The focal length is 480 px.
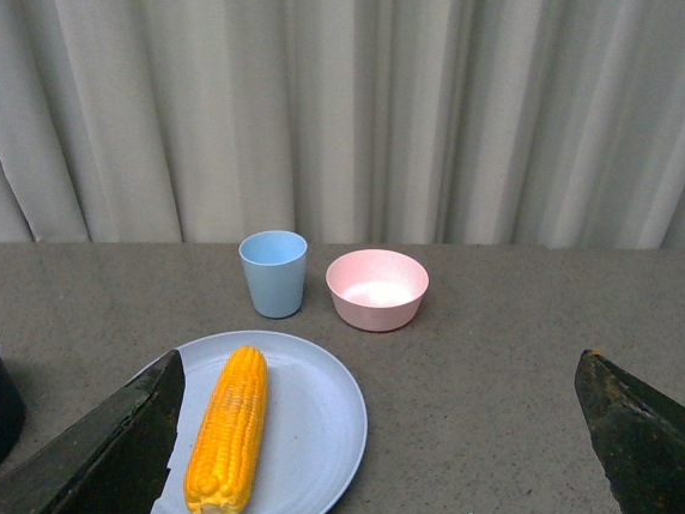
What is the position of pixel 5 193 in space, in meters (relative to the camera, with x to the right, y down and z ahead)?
(-0.491, -0.093, 0.677)

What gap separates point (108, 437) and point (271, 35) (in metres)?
0.588

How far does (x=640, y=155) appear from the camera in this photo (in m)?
0.672

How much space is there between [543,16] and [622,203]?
30.7cm

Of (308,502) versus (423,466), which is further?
(423,466)

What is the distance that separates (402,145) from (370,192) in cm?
8.3

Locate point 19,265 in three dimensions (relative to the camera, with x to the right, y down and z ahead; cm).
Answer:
(-45.9, 1.2, 66.2)

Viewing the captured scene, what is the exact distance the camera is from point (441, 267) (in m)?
0.668

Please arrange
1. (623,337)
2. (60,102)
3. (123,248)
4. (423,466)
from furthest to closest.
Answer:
(123,248), (60,102), (623,337), (423,466)

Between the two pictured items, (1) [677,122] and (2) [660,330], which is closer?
(2) [660,330]

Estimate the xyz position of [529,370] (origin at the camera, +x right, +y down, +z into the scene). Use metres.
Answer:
(0.192, 0.117, 0.491)

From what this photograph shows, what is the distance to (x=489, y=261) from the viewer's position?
0.681 m

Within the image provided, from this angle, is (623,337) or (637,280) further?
(637,280)

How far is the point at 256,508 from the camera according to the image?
0.354 metres

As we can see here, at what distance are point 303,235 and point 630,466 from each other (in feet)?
2.223

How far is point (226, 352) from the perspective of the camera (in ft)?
1.587

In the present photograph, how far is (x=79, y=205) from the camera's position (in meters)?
0.707

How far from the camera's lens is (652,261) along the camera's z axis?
683mm

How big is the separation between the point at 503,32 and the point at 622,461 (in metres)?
0.612

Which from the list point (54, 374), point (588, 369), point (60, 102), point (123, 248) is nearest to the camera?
point (588, 369)

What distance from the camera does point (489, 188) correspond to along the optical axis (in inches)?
27.28

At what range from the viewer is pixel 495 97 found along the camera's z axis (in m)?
0.628

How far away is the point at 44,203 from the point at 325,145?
41.2 cm
